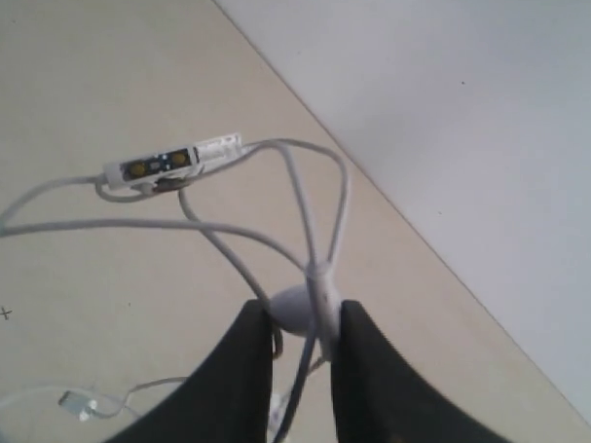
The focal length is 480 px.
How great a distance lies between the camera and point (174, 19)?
547 millimetres

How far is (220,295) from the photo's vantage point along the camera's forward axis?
42.4 cm

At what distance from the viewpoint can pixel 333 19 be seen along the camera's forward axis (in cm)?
50.2

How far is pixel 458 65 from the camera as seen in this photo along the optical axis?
0.443m

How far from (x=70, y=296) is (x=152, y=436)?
34.2 cm

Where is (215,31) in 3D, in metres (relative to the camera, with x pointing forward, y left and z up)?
(0.570, 0.096, 0.227)

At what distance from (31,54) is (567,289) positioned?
0.563m

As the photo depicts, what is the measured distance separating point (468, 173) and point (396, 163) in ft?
0.269

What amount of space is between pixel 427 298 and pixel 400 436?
1.622ft

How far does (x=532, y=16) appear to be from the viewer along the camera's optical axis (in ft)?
1.261

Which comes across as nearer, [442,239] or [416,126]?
[416,126]

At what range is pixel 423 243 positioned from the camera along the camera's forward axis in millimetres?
571

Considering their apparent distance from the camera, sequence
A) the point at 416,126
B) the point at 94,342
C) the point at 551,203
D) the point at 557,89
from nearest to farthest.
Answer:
the point at 94,342
the point at 557,89
the point at 551,203
the point at 416,126

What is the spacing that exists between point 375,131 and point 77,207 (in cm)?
31.7

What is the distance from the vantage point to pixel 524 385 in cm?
54.5

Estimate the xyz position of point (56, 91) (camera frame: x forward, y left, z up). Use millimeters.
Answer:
(438, 217, 119)

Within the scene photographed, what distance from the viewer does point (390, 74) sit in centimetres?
49.0

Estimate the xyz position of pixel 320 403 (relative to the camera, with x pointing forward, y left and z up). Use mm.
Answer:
(75, -4, -28)

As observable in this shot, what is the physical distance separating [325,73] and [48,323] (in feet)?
1.225

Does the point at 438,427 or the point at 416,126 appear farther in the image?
the point at 416,126

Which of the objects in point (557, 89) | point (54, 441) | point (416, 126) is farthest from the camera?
point (416, 126)

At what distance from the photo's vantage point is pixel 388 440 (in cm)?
6.2

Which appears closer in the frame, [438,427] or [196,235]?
[438,427]
